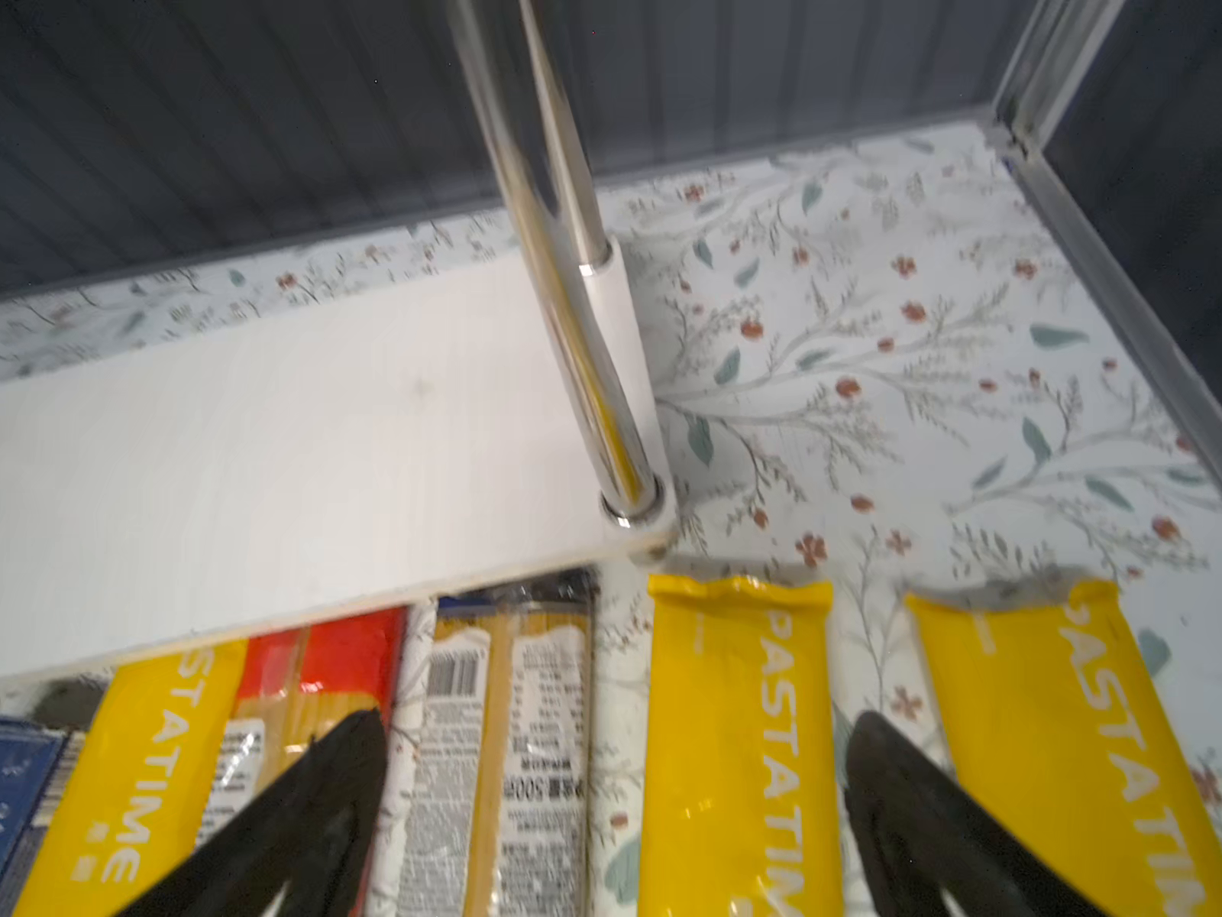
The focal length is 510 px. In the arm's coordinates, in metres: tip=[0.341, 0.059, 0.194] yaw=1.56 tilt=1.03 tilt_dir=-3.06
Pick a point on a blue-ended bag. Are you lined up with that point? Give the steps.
Blue-ended bag: at (494, 716)
Spot straight below the gripper: (665, 768)
Error right in the picture ≈ -0.082 m
Error up in the picture ≈ 0.021 m
Picture right, in the arm's axes = (cos(yaw), sin(yaw)) = (cos(1.56), sin(1.56)) = (0.011, 1.000)
Picture up, in the arm's axes = (-sin(yaw), cos(yaw)) = (-1.000, 0.011)
Move = error right × picture right + error up × picture up = -0.082 × (0.011, 1.000) + 0.021 × (-1.000, 0.011) = (-0.022, -0.082) m
Goal = tip + move = (0.341, 0.059) + (-0.022, -0.082) = (0.319, -0.023) m
Length of the move = √((-0.022)² + (-0.082)²) = 0.085 m
Lined up (within 0.02 m)? 0.085 ≥ 0.02, so no
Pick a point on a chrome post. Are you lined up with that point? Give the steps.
Chrome post: at (589, 357)
Spot straight below the gripper: (665, 768)
Error right in the picture ≈ -0.009 m
Error up in the picture ≈ 0.101 m
Picture right, in the arm's axes = (cos(yaw), sin(yaw)) = (cos(1.56), sin(1.56)) = (0.011, 1.000)
Picture up, in the arm's axes = (-sin(yaw), cos(yaw)) = (-1.000, 0.011)
Move = error right × picture right + error up × picture up = -0.009 × (0.011, 1.000) + 0.101 × (-1.000, 0.011) = (-0.101, -0.008) m
Goal = tip + move = (0.341, 0.059) + (-0.101, -0.008) = (0.240, 0.051) m
Length of the move = √((-0.101)² + (-0.008)²) = 0.101 m
Lined up (within 0.02 m)? 0.101 ≥ 0.02, so no
